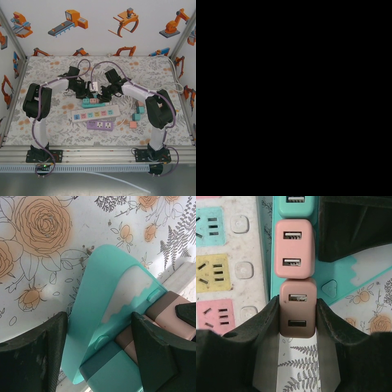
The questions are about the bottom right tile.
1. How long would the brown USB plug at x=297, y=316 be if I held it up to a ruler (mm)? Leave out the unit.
40
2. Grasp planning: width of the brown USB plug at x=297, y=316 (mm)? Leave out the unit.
22
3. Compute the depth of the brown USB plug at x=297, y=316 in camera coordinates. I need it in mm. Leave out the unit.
126
